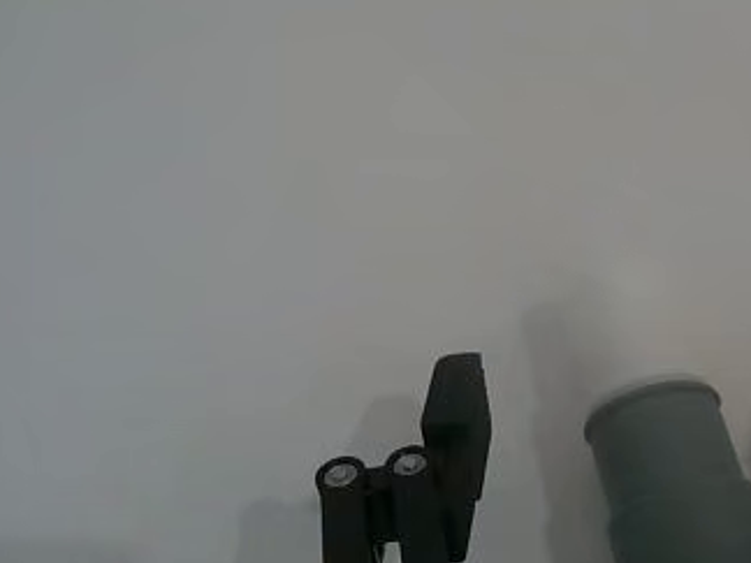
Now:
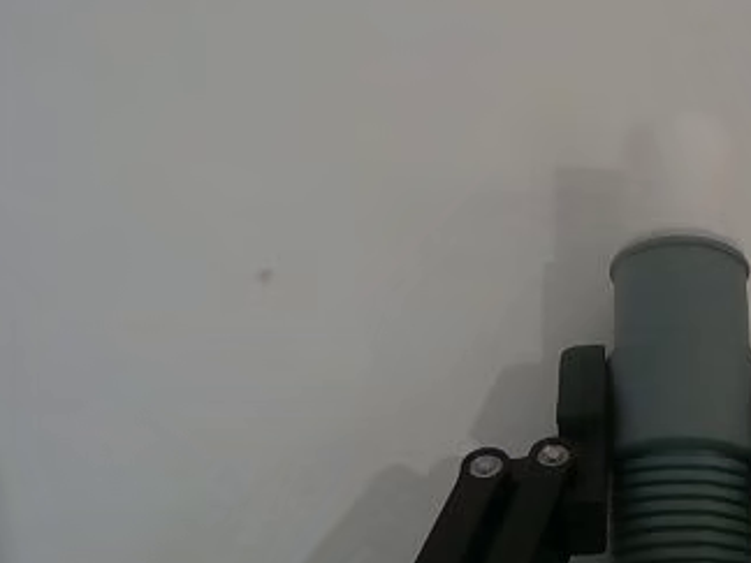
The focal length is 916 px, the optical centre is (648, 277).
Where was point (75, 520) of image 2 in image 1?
out of view
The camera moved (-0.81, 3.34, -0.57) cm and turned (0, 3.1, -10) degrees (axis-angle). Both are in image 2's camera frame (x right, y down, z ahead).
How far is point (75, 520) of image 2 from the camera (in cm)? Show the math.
In image 1: out of view, so can't triangulate
Estimated depth: about 12.4 cm
